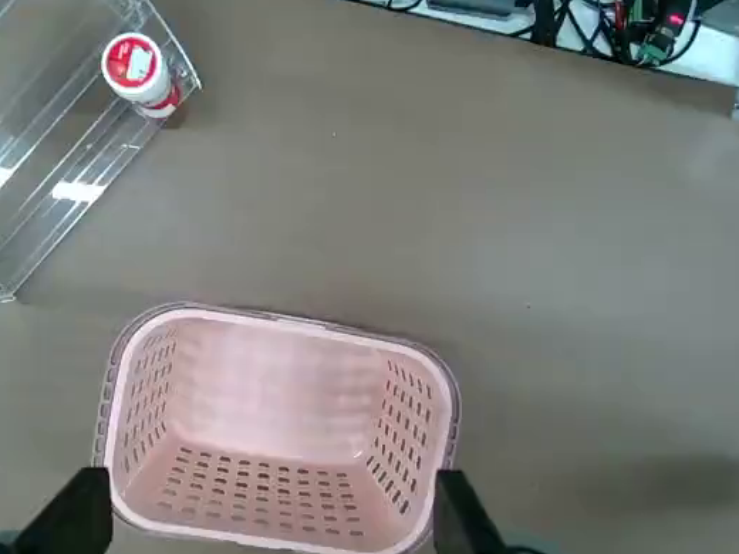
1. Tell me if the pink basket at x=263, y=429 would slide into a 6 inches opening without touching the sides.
no
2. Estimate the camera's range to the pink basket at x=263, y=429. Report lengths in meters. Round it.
0.63 meters
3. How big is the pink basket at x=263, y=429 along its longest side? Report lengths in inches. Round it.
12 inches
